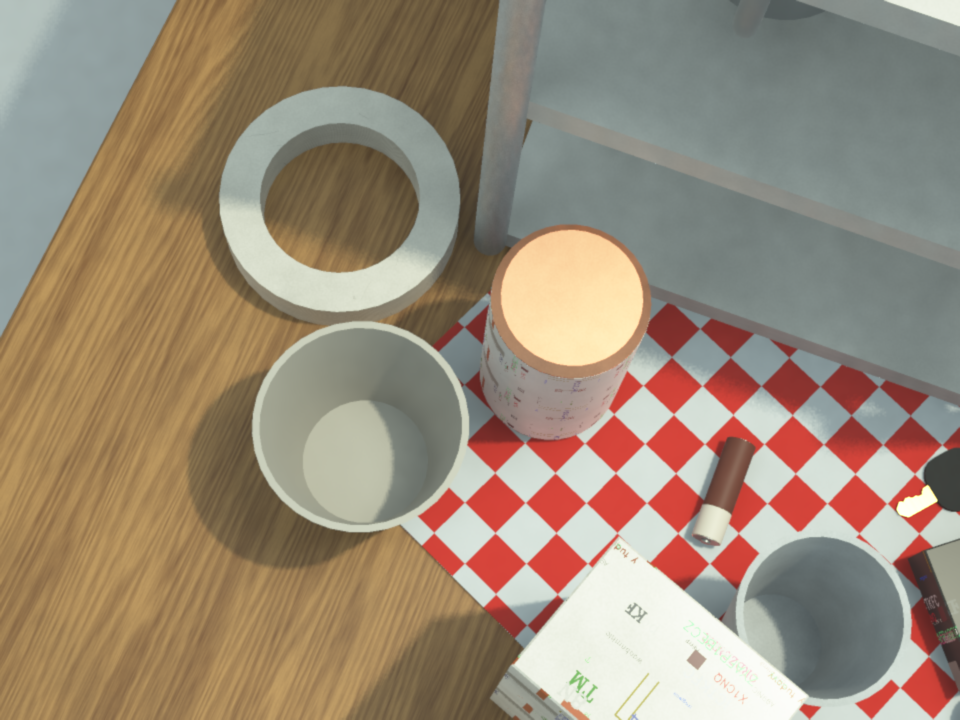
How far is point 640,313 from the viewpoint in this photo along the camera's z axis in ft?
2.243

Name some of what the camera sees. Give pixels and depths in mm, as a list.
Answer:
- can (562,329): 681 mm
- battery (723,491): 776 mm

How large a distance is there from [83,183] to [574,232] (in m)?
0.268

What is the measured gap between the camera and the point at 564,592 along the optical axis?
77.4cm

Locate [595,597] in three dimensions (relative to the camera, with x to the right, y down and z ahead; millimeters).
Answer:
(42, 86, 607)

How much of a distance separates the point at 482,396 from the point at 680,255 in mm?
116

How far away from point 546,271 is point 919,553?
22.8 centimetres

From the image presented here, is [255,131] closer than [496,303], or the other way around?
[496,303]

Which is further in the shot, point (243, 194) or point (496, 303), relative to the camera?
point (243, 194)

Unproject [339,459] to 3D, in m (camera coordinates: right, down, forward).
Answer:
(-0.065, 0.046, 0.783)

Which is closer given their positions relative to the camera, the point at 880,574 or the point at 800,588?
the point at 880,574

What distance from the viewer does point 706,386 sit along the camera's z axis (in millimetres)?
803

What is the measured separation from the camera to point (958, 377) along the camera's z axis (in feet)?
2.600

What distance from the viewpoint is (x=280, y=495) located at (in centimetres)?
70.3

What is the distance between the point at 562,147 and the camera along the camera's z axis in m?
0.816

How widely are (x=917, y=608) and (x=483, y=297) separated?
0.821ft

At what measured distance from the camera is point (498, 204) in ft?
2.459

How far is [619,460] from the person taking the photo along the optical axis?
792mm
